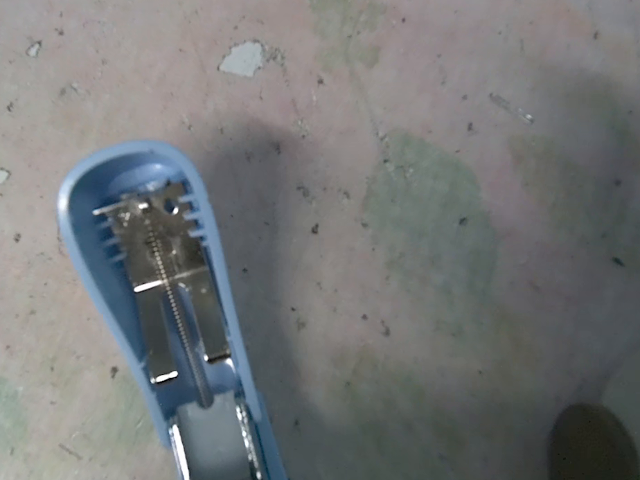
### What's the camera depth reading for pixel <40, 323>?
a: 0.111 meters b: 0.536 meters c: 1.178 meters d: 0.244 meters
a

### camera to pixel <568, 355> distance pls
a: 0.125 meters b: 0.073 meters
a

### Depth reading at pixel <539, 74>?
a: 0.293 meters b: 0.138 meters
b

### How far is pixel <223, 190> from me, looking through this camera?
a: 0.123 meters b: 0.065 meters
a

### What's the distance between pixel <484, 33> and pixel <539, 74>?
0.017 meters

